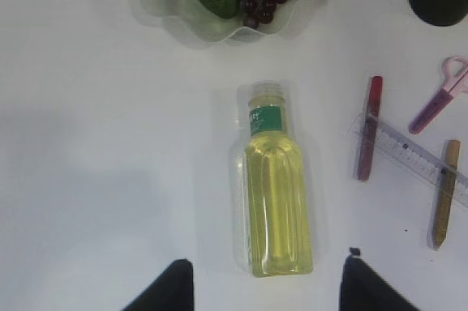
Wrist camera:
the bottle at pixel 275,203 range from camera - 39 centimeters
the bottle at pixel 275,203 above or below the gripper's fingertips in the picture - Above
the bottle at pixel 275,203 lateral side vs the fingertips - Right
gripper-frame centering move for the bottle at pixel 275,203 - Right by 1 centimeter, then down by 9 centimeters
